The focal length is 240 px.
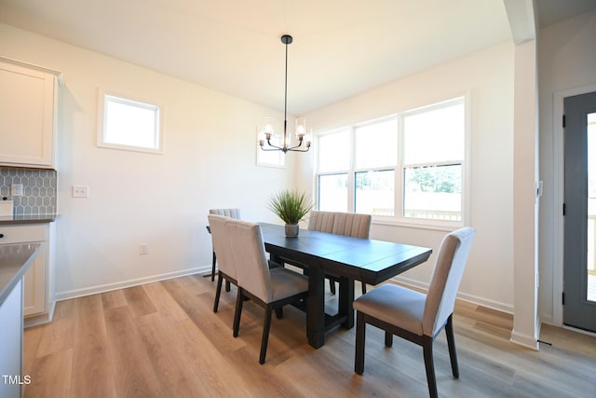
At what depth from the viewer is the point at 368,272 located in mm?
1386

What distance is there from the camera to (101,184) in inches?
112

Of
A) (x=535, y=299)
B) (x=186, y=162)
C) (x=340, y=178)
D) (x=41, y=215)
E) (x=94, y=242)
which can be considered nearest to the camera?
(x=535, y=299)

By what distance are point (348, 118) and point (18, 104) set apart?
12.7 ft

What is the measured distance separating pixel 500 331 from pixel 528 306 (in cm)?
38

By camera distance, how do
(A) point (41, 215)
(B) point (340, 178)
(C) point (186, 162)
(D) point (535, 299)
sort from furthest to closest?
(B) point (340, 178)
(C) point (186, 162)
(A) point (41, 215)
(D) point (535, 299)

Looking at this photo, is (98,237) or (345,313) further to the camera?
(98,237)

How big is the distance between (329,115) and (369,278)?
356 centimetres

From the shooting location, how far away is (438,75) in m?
2.96

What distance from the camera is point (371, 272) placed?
54.1 inches

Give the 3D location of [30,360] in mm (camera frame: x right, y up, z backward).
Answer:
(-1872, -1126, -1665)

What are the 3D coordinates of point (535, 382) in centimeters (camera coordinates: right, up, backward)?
(153, -118, -153)

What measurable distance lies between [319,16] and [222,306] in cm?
302

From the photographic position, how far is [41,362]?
1659 mm

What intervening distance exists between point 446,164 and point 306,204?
2435 millimetres

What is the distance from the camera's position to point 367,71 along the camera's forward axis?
312cm

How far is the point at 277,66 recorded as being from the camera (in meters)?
3.06

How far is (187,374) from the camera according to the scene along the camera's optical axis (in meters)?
1.59

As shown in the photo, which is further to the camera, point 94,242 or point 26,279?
point 94,242

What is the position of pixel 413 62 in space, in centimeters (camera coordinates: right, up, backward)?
(141, 166, -291)

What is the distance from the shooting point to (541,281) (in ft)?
7.61

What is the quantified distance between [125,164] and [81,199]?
0.60 meters

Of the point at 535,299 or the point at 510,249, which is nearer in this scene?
the point at 535,299
